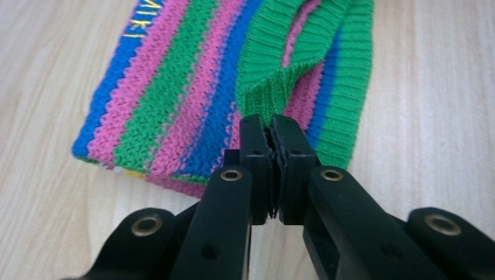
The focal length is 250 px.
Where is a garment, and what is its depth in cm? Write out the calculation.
Pixel: (221, 61)
Opposite edges: (92, 98), (363, 98)
Size in the image = 363 − 92 = 271 px
Real size ≈ 14.3 cm
Depth = focal length × real size / size in the image = 250 × 14.3 / 271 = 13.2 cm
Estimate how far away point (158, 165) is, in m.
0.12
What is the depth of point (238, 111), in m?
0.12
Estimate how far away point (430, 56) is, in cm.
12.9
